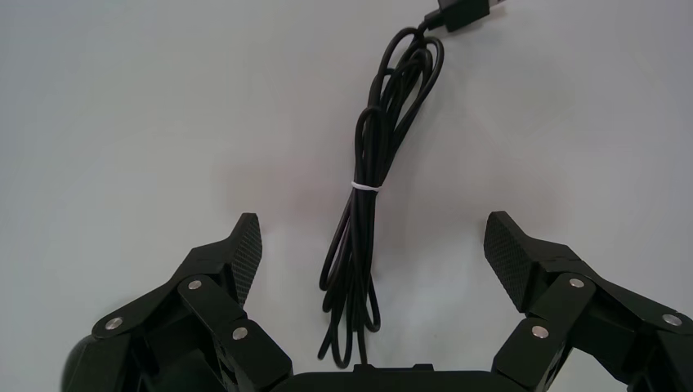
(1) Can you see whether the surface at (71, 322) or the surface at (381, 29) is farther from the camera?
Solution: The surface at (71, 322).
(2) How far is the surface at (71, 322) away from the surface at (381, 29)?
Solution: 152 mm.
